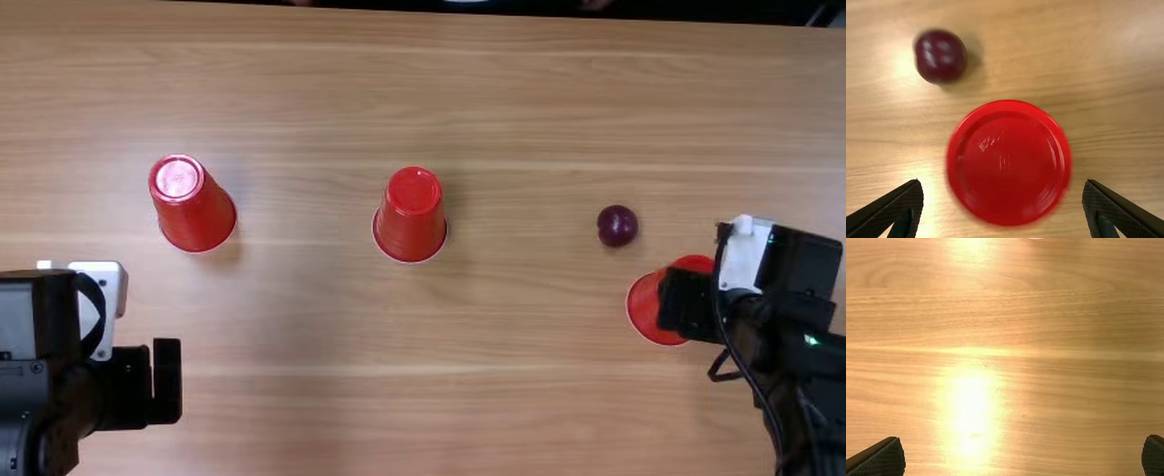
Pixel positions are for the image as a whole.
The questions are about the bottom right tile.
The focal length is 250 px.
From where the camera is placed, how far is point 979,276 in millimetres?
330

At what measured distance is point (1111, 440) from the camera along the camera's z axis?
31.2 cm

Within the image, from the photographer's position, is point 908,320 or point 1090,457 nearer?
point 1090,457

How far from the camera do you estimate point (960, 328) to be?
1.091 ft

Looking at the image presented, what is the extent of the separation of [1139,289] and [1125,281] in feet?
0.067

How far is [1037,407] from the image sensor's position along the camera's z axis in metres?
0.322

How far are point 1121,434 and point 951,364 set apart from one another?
237 mm

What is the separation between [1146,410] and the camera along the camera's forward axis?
12.15 inches

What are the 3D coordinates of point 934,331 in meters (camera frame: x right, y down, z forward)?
(-0.091, -0.032, 0.336)

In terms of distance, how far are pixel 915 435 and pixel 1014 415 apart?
0.135 metres

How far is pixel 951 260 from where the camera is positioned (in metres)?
0.334

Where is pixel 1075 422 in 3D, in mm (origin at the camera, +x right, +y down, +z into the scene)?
(91, 84, 317)

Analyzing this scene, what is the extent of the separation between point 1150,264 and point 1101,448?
0.244 meters

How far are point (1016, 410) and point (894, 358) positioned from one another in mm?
175

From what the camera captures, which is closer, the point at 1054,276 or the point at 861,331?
the point at 1054,276

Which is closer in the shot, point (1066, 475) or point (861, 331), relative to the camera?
point (1066, 475)

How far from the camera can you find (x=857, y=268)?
1.135ft

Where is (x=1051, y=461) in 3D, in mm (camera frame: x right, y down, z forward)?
(61, 136, 319)

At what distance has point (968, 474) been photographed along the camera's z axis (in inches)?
12.99

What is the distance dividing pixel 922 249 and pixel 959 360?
15.3 centimetres

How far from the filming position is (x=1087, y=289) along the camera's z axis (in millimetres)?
317
